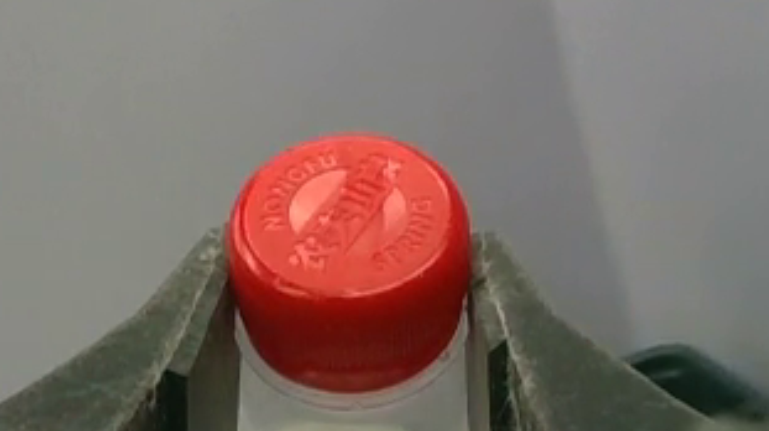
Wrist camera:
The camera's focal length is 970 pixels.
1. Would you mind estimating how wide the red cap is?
~1.2 inches.
